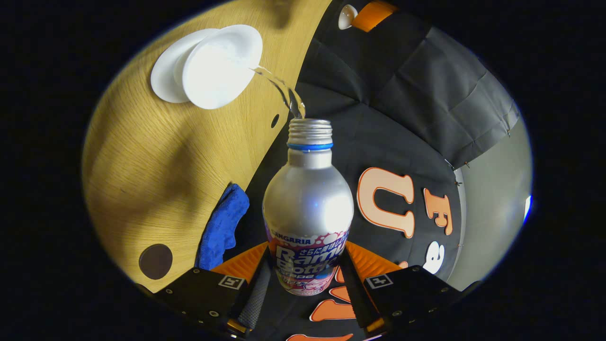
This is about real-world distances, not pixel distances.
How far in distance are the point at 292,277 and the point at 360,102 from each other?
0.724m

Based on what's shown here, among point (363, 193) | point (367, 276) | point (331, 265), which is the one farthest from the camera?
point (363, 193)

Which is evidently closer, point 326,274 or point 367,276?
point 367,276

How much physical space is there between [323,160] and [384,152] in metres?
0.575

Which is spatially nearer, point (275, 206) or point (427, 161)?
point (275, 206)

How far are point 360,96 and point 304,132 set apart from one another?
2.191ft

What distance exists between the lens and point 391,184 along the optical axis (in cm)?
51.1

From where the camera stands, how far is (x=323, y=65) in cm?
56.3

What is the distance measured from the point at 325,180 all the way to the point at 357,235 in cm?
42.8

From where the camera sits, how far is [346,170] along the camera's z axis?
1.672ft

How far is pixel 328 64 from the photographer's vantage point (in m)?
0.559

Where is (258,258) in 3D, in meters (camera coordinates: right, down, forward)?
(-0.036, 0.076, 0.099)

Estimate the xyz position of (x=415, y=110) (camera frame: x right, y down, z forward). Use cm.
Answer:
(55.4, -36.1, 53.3)

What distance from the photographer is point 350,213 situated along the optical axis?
0.088 metres

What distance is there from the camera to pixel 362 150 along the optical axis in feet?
1.779

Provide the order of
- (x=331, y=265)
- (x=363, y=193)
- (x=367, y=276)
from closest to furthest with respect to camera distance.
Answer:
(x=367, y=276)
(x=331, y=265)
(x=363, y=193)

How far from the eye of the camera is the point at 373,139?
0.555 meters

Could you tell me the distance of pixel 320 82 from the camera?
0.576m

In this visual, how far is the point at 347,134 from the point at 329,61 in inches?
18.65

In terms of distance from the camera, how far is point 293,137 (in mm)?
84

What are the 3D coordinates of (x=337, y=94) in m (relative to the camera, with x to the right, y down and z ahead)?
(0.149, -0.403, 0.572)

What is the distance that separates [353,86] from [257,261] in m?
0.752

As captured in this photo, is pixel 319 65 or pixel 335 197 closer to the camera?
pixel 335 197
